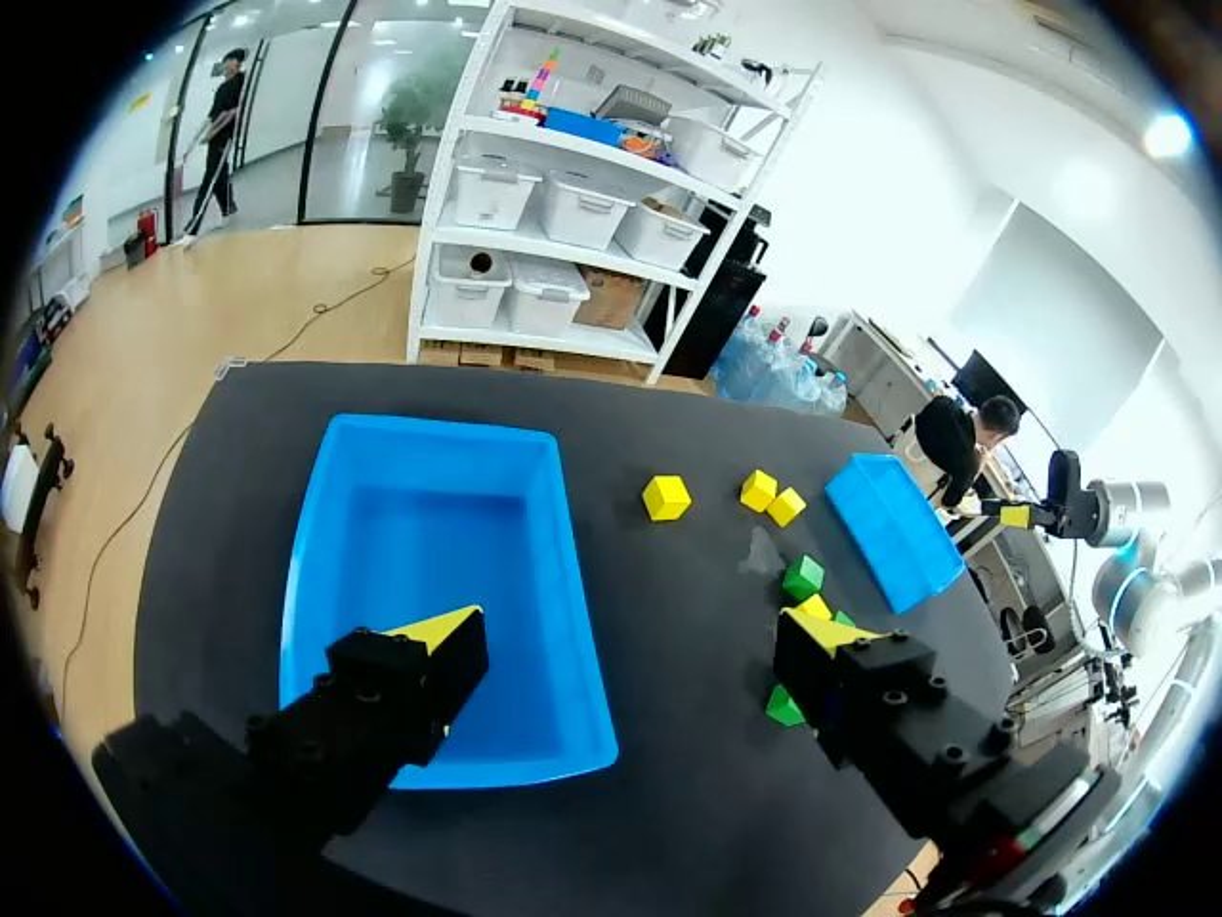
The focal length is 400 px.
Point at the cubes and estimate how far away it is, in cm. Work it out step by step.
Position in the image: (665, 497)
Opposite edges: (642, 499), (692, 499)
Size in pixels = 692 - 642 = 50 px
Real size: about 4.6 cm
Distance = focal length * real size / size in pixels = 400 * 4.6 / 50 = 36.8 cm
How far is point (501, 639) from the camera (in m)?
0.245
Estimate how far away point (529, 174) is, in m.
1.035
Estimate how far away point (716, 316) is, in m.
1.775
